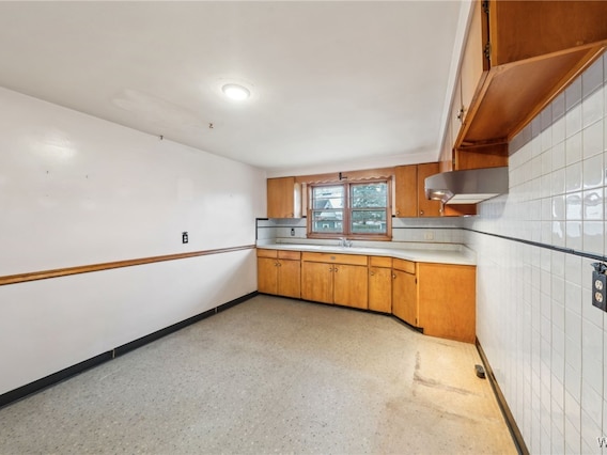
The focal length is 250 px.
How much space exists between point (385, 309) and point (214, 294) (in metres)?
2.30

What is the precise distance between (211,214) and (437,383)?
3.09 metres

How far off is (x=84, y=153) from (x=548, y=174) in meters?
3.22

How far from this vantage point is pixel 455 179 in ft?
5.07

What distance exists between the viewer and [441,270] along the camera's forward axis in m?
2.51

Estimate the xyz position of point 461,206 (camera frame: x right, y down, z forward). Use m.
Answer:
(1.54, -0.20, 2.29)

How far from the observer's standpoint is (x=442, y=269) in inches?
98.7

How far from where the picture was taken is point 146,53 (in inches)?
56.7

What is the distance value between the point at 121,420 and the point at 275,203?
323 cm

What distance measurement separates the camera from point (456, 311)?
2.45 meters

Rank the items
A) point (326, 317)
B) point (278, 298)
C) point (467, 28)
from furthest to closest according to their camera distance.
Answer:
point (278, 298) → point (326, 317) → point (467, 28)

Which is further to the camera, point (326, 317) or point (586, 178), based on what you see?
point (326, 317)

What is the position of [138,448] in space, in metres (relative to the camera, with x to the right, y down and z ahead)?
(-0.92, 1.25, 1.46)

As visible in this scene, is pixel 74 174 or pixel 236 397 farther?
pixel 74 174

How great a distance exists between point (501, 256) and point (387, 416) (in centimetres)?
131

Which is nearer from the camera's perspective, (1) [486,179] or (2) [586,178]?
(2) [586,178]

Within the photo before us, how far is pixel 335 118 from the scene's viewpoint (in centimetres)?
220

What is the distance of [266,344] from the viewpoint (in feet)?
8.36

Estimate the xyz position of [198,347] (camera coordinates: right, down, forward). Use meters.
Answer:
(-1.04, 1.21, 2.55)

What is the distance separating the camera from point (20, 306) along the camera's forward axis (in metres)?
1.93

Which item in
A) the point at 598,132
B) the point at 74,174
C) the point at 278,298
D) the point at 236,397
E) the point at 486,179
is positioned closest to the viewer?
the point at 598,132

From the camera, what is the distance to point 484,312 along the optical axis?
6.74 ft

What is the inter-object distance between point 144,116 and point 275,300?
9.33 feet
